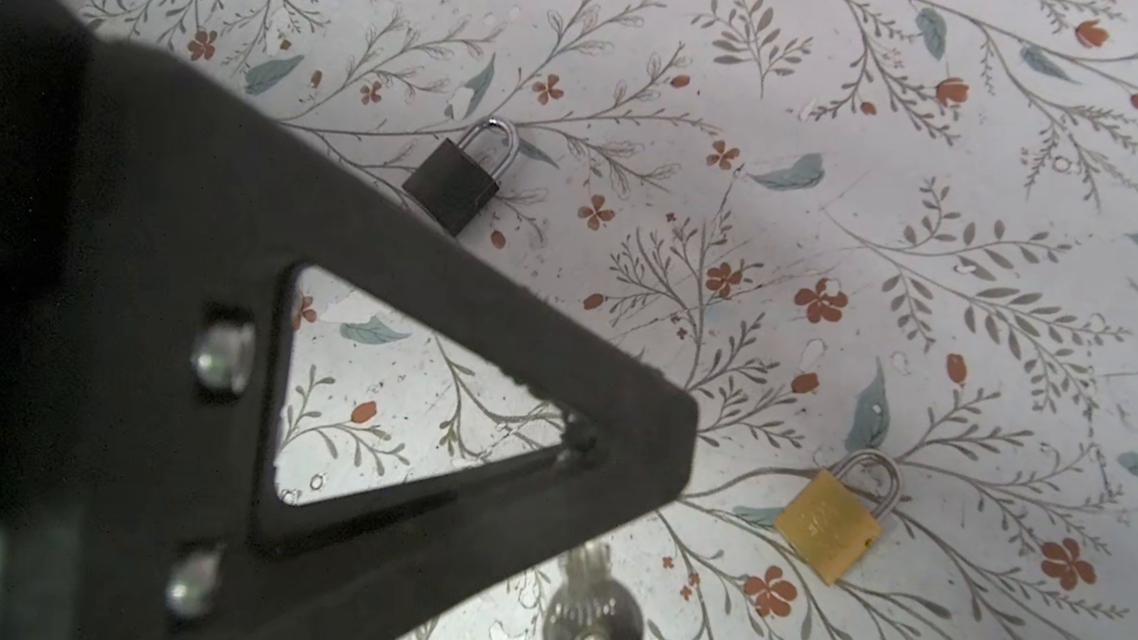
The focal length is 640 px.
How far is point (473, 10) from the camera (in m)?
0.303
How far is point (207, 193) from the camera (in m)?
0.060
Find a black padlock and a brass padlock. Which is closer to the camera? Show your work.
Black padlock: pixel (454, 189), depth ≈ 26.3 cm
Brass padlock: pixel (829, 527), depth ≈ 20.0 cm
Depths: 20.0 < 26.3
Closer: brass padlock
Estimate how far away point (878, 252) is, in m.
0.233
